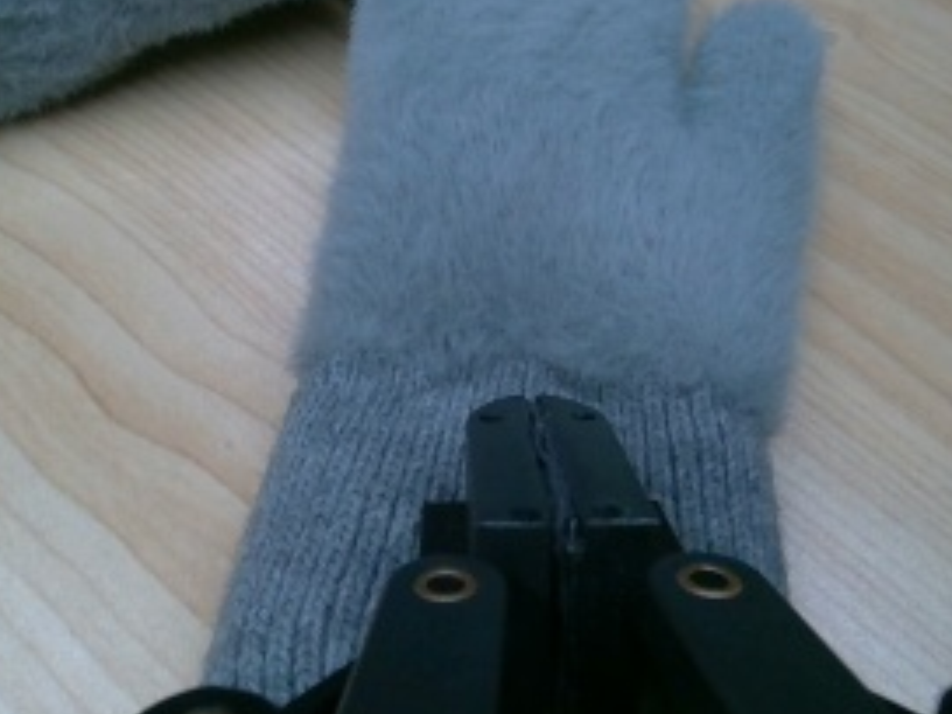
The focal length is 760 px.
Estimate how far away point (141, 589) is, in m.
0.130
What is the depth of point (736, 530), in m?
0.106
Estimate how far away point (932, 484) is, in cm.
14.0
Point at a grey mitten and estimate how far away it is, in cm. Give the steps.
Pixel: (572, 215)
Opposite edges: (304, 327), (786, 369)
Size in the image = sqrt((786 - 304)^2 + (369 - 327)^2) = 484 px
Physical size: about 8.8 cm
Depth = focal length * physical size / size in the image = 760 * 8.8 / 484 = 13.8 cm
